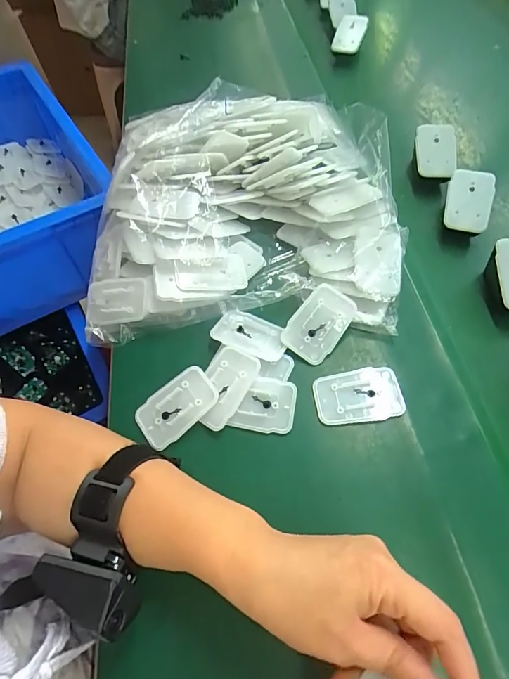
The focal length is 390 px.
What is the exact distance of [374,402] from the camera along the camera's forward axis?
32.0 centimetres

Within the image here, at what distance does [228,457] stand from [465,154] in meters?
0.439

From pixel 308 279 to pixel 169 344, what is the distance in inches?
5.65

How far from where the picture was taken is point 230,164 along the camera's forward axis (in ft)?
1.327

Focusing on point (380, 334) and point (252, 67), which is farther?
point (252, 67)

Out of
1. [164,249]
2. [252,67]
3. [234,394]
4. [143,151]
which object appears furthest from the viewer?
[252,67]

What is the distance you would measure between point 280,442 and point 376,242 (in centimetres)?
19.7

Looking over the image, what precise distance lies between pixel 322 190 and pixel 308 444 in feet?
0.829

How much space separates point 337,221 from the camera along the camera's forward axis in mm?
377

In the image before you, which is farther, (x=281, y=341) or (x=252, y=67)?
(x=252, y=67)

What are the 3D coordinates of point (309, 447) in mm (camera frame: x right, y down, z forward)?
(44, 86, 313)

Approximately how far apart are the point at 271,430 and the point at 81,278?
35.6 cm

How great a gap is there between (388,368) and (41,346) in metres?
0.479

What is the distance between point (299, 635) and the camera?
198 mm

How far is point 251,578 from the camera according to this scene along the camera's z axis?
0.206 meters

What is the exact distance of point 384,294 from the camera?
34.8 centimetres

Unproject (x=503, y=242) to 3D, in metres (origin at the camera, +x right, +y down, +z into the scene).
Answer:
(0.220, -0.086, 0.347)

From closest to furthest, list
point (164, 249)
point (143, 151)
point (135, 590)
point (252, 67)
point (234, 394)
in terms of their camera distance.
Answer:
point (135, 590) < point (234, 394) < point (164, 249) < point (143, 151) < point (252, 67)

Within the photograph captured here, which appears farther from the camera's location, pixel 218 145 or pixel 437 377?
pixel 218 145

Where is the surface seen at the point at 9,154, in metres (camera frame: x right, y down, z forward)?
(-0.368, -0.277, 0.590)

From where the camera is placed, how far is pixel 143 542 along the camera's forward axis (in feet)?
0.764

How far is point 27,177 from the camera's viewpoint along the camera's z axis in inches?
22.44

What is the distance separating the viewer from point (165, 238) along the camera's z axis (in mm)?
378
